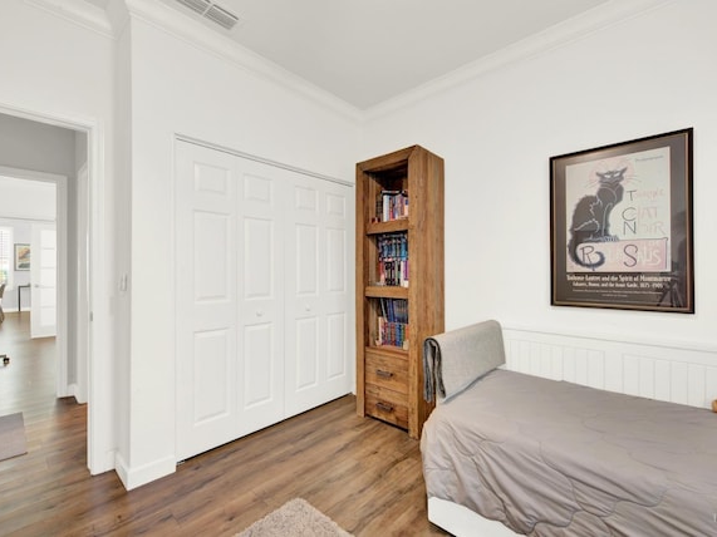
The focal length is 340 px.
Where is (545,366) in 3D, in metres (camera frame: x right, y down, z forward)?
(1.21, 0.64, 2.19)

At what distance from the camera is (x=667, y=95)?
182 cm

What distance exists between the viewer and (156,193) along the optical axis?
1.93 meters

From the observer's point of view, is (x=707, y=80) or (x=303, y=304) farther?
(x=303, y=304)

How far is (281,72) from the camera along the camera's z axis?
8.40 feet

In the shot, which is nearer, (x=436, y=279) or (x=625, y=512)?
(x=625, y=512)

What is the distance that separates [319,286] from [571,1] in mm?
2493

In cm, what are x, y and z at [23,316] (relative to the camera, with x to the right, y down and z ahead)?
(-793, 115, 785)

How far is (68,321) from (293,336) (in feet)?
7.46

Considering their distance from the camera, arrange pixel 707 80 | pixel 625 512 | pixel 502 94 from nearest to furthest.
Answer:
pixel 625 512 < pixel 707 80 < pixel 502 94

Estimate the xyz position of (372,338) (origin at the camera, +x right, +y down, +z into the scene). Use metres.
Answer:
(0.12, 0.59, 2.83)

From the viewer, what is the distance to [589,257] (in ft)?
6.68

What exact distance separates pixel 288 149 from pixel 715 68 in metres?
2.53

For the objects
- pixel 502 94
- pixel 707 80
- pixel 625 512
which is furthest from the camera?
pixel 502 94

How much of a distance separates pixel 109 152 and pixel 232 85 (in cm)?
90

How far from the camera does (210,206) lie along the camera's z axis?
219 cm

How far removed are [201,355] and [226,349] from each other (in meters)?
0.17

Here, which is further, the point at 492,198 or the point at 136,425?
the point at 492,198

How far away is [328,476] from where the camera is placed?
6.39ft

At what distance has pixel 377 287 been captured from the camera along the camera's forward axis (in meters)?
2.69

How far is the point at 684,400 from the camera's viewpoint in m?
1.76

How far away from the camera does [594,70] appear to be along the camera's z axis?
2.03 metres

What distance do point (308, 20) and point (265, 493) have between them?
2759mm
